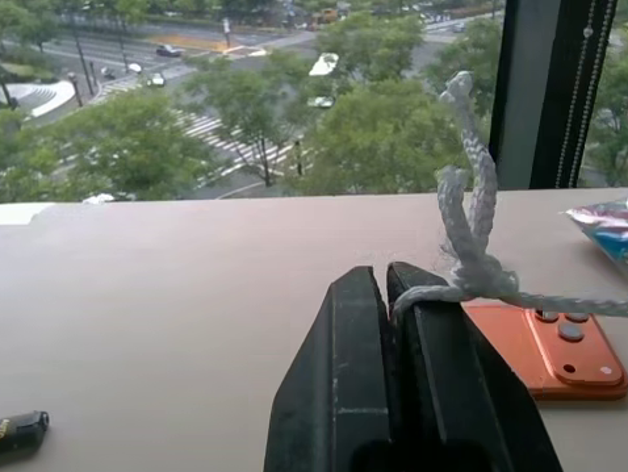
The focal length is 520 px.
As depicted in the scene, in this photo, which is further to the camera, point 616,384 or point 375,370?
point 616,384

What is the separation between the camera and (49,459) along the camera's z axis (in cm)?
29.7

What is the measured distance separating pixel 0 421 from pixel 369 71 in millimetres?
964

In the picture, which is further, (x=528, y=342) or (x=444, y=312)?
(x=528, y=342)

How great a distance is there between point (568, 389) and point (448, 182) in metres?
0.270

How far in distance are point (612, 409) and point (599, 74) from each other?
0.683 meters

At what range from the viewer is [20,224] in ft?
1.966

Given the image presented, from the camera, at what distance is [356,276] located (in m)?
0.088

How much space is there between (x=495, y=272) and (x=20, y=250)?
22.11 inches

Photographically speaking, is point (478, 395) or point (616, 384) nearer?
point (478, 395)

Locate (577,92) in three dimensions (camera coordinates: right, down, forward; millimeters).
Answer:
(426, -232, 820)

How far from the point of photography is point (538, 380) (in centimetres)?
31.1

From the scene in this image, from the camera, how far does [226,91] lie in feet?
3.727

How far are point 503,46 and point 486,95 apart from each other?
10.7 centimetres

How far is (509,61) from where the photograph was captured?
40.56 inches

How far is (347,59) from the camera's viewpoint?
1090 millimetres

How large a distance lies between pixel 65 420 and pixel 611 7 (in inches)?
34.58

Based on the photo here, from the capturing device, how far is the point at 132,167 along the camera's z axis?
124.0cm

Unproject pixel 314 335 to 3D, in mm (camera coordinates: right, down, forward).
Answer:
(0, 15, 75)

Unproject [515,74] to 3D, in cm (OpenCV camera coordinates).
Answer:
(38.7, -31.0, 98.0)

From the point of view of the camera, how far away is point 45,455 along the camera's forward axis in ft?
0.985
